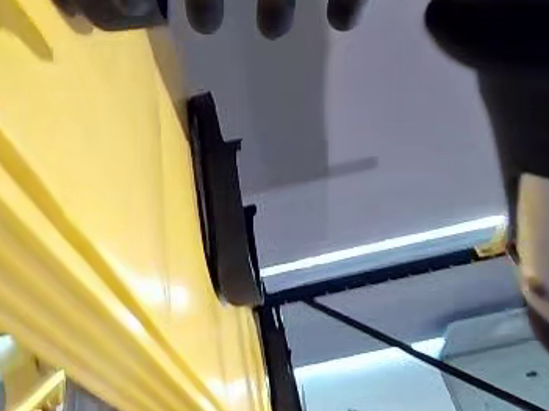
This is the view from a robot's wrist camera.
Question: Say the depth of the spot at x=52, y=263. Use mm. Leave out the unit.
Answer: 175

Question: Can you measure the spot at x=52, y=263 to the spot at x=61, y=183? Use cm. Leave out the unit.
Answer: 2.9

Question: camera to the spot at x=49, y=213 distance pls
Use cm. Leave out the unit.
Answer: 16.9

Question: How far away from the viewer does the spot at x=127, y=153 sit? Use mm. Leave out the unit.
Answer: 271

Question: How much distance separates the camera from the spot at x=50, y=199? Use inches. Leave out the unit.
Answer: 6.5

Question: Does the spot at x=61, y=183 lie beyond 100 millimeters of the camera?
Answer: Yes

